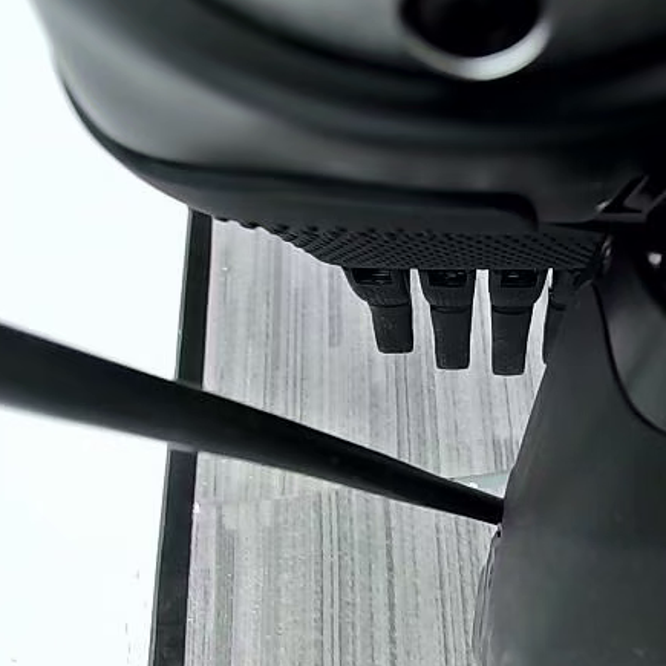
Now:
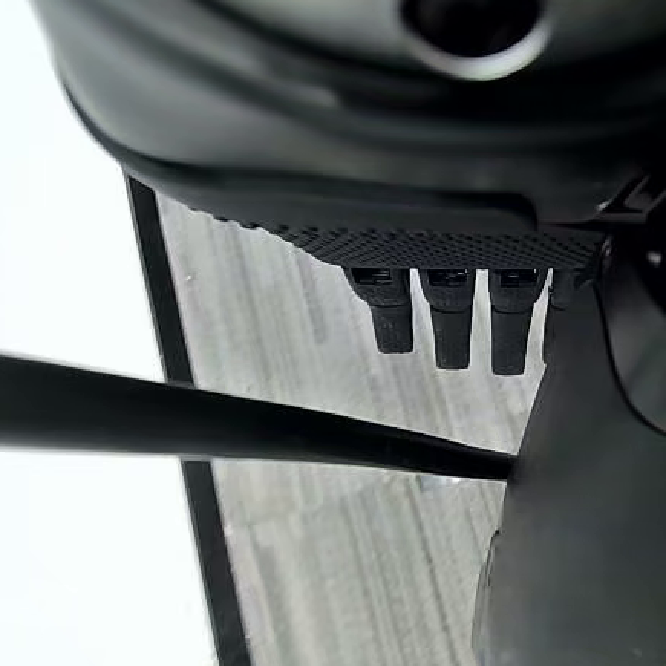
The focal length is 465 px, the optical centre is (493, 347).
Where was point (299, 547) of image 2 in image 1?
[264, 535]
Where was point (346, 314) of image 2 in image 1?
[364, 323]
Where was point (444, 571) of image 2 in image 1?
[402, 582]
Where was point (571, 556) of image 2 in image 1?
on the gripper
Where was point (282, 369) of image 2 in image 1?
[292, 362]
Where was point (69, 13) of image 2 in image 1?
on the gripper
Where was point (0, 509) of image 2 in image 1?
[0, 428]
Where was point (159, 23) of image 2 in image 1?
on the gripper
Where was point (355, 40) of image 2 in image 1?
on the gripper
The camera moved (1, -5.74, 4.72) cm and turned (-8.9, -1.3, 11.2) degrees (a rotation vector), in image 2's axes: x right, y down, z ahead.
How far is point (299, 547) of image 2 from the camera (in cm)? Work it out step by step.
Same point in image 1: (264, 535)
Lens distortion: small
Without the rotation = (264, 535) rotated by (8.9, 1.3, -11.2) degrees = (320, 491)
Shift in y = 491 - 547 = -56 px
Pixels from centre = 491 - 347 = 144 px
Depth = (focal length · move down - pixels from centre · move ahead) / shift = (465 · (-5.74) - 144 · 4.72) / (-56) = (-2669.1 - 679.68) / (-56) = -3348.78 / (-56) = 59.8 cm
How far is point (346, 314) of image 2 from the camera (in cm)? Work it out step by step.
Same point in image 1: (364, 323)
Lens distortion: small
Without the rotation = (364, 323) rotated by (8.9, 1.3, -11.2) degrees = (364, 275)
Shift in y = 275 - 314 = -39 px
Pixels from centre = 275 - 347 = -72 px
Depth = (focal length · move down - pixels from centre · move ahead) / shift = (465 · (-5.74) - (-72) · 4.72) / (-39) = (-2669.1 - (-339.84)) / (-39) = -2329.26 / (-39) = 59.7 cm
